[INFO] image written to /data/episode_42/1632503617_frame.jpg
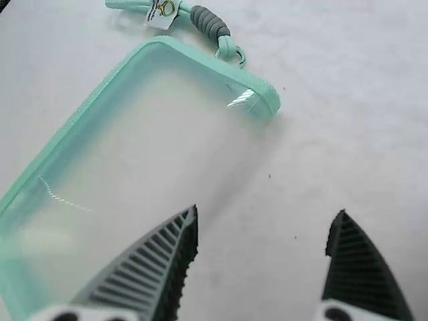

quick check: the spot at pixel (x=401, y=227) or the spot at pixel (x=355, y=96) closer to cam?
the spot at pixel (x=401, y=227)
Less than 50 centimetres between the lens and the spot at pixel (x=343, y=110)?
yes
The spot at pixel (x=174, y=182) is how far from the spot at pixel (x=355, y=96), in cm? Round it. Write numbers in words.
thirteen centimetres
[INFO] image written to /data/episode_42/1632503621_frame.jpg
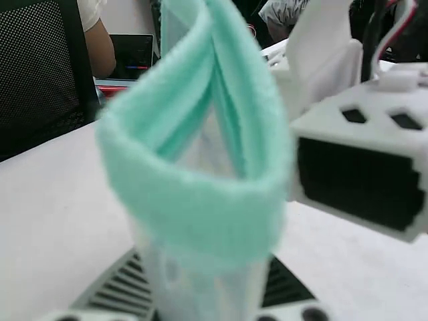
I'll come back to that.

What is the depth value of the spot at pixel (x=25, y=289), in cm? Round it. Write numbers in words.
twenty-four centimetres
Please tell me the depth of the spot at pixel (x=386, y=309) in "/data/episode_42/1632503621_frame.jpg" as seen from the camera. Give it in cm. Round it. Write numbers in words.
twenty-two centimetres
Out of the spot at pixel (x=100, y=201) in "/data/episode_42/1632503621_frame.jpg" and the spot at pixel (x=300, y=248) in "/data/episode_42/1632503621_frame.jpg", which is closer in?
the spot at pixel (x=300, y=248) in "/data/episode_42/1632503621_frame.jpg"
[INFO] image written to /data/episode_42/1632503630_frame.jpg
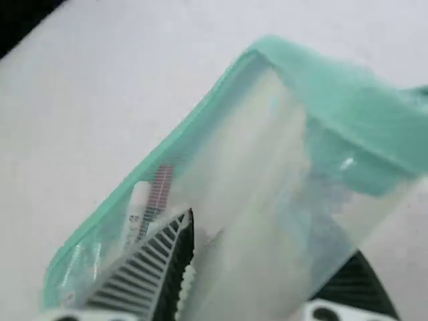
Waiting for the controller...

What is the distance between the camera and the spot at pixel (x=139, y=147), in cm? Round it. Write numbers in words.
twenty centimetres
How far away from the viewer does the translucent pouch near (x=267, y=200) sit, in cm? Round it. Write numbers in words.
seventeen centimetres
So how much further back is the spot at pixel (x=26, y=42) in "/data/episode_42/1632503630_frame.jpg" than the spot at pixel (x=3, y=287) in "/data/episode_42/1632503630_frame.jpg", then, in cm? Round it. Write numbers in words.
five centimetres
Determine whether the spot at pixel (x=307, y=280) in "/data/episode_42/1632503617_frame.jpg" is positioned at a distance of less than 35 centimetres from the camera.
yes
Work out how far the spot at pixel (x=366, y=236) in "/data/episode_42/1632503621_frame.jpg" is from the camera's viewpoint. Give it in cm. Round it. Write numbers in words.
twenty-six centimetres
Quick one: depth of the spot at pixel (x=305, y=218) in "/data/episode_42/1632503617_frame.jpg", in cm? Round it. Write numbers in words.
eighteen centimetres
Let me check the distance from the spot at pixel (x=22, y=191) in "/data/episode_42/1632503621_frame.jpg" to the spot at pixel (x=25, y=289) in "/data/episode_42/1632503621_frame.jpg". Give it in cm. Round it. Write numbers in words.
twelve centimetres
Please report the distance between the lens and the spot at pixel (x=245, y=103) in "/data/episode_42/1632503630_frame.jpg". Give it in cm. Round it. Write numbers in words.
eighteen centimetres
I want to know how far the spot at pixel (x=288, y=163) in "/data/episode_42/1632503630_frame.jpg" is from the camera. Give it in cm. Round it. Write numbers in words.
seventeen centimetres
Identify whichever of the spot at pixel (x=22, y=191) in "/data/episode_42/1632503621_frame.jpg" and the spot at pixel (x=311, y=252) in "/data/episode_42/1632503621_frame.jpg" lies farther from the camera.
the spot at pixel (x=22, y=191) in "/data/episode_42/1632503621_frame.jpg"
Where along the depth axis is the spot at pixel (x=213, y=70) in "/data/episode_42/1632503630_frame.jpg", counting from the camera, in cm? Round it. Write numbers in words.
twenty centimetres
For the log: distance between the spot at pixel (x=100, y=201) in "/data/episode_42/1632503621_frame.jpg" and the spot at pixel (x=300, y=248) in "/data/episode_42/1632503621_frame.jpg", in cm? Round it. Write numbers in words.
twenty centimetres
